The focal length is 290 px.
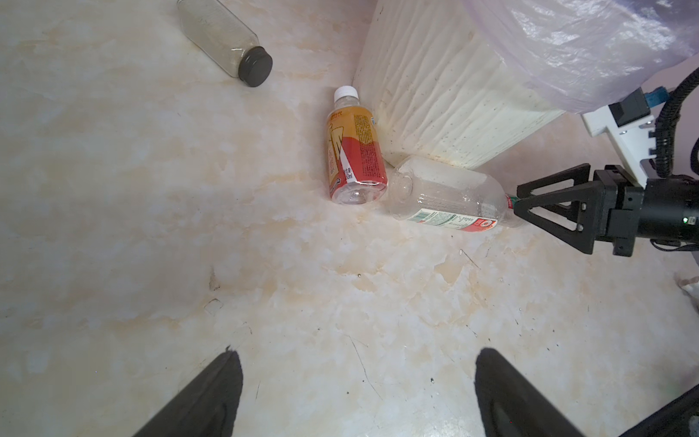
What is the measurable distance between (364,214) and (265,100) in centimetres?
17.6

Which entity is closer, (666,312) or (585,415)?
(585,415)

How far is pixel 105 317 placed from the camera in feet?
0.772

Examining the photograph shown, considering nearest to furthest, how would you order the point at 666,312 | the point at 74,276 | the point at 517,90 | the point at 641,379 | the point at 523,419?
1. the point at 523,419
2. the point at 517,90
3. the point at 74,276
4. the point at 641,379
5. the point at 666,312

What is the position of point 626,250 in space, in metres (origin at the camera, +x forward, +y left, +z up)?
(0.273, -0.267, -0.029)

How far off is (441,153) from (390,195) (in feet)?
0.241

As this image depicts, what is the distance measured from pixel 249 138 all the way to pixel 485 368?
0.309 m

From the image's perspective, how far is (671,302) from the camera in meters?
0.457

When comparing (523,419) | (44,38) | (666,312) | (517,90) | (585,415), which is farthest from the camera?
(666,312)

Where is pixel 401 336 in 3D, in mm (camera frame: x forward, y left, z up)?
(304, -54, -114)

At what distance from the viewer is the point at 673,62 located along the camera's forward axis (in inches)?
7.01

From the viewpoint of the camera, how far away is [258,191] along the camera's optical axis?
1.006 feet

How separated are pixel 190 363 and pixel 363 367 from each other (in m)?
0.151

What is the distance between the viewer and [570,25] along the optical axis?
0.163 m

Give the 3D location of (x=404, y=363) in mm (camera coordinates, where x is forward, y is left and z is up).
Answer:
(296, -56, -136)

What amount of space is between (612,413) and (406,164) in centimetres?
37.7

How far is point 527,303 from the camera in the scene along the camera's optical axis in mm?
366

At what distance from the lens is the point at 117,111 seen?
289 millimetres

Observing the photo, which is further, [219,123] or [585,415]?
[585,415]

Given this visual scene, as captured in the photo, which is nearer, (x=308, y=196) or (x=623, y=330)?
(x=308, y=196)

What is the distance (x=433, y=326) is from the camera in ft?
1.042

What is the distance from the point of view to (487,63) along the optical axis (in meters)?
0.211

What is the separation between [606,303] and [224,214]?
0.520m
